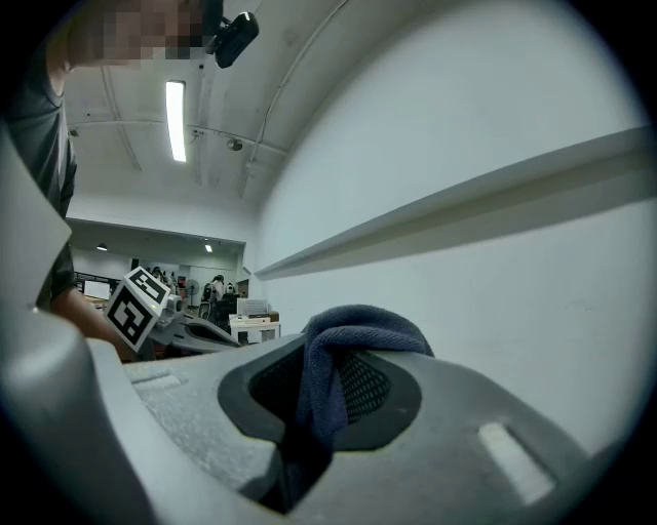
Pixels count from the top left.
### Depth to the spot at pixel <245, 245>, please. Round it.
2.9 metres

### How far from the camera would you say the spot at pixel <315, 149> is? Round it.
1.2 metres

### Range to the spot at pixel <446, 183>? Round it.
0.4 metres

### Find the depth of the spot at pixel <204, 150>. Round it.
1.7 metres

